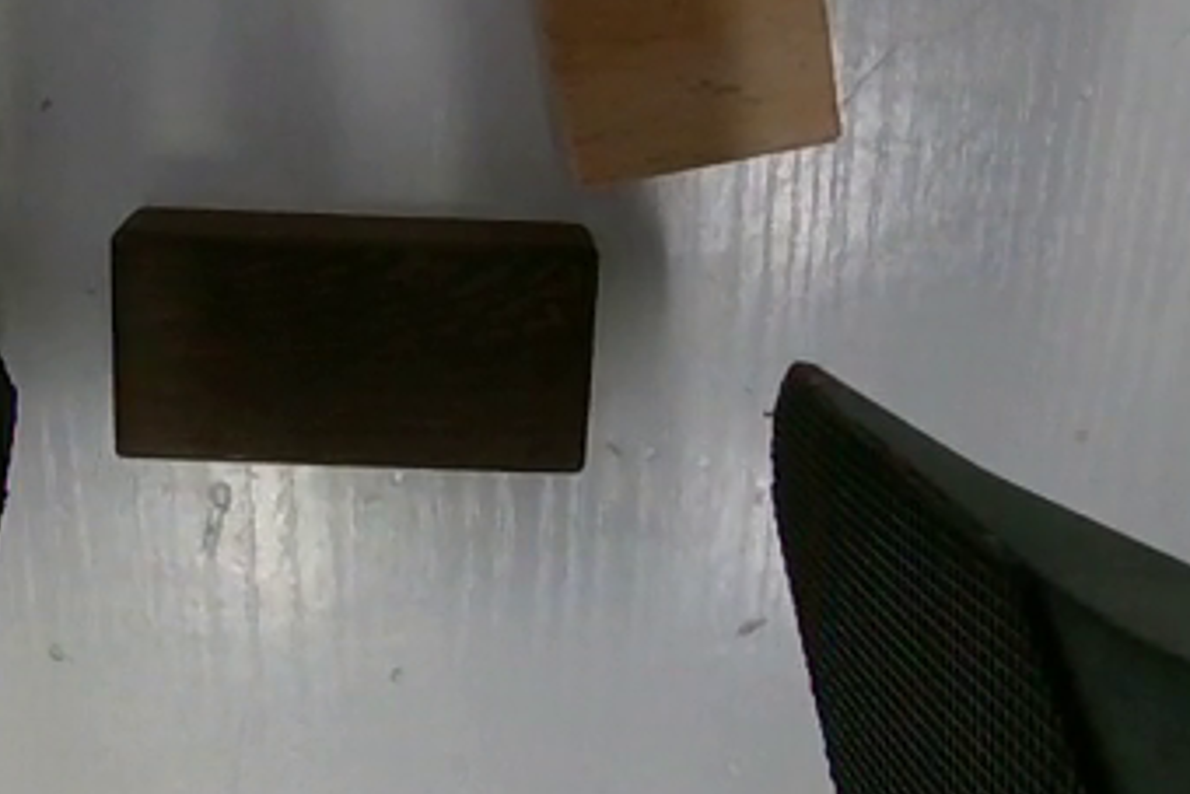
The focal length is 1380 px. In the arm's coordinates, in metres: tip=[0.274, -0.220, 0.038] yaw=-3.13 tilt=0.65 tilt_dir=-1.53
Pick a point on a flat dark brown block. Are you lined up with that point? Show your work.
Flat dark brown block: at (348, 337)
Spot straight below the gripper: (395, 338)
Error right in the picture ~ -0.006 m
Error up in the picture ~ 0.000 m
Picture right, in the arm's axes = (cos(yaw), sin(yaw)) = (cos(-3.13), sin(-3.13)) = (-1.000, -0.012)
Picture up, in the arm's axes = (-sin(yaw), cos(yaw)) = (0.012, -1.000)
Move = error right * picture right + error up * picture up = -0.006 * (-1.000, -0.012) + 0.000 * (0.012, -1.000) = (0.006, 0.000) m
New position = tip + move = (0.274, -0.220) + (0.006, 0.000) = (0.280, -0.220) m
Length of the move = sqrt(0.006**2 + 0.000**2) = 0.006 m
Lined up (within 0.02 m)? 0.006 < 0.02, so yes
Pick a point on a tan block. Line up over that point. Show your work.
Tan block: at (684, 26)
Spot straight below the gripper: (395, 338)
Error right in the picture ~ 0.030 m
Error up in the picture ~ 0.040 m
Picture right, in the arm's axes = (cos(yaw), sin(yaw)) = (cos(-3.13), sin(-3.13)) = (-1.000, -0.012)
Picture up, in the arm's axes = (-sin(yaw), cos(yaw)) = (0.012, -1.000)
Move = error right * picture right + error up * picture up = 0.030 * (-1.000, -0.012) + 0.040 * (0.012, -1.000) = (-0.030, -0.040) m
New position = tip + move = (0.274, -0.220) + (-0.030, -0.040) = (0.244, -0.260) m
Length of the move = sqrt((-0.030)**2 + (-0.040)**2) = 0.050 m
Lined up before the move (within 0.02 m)? 0.050 >= 0.02, so no
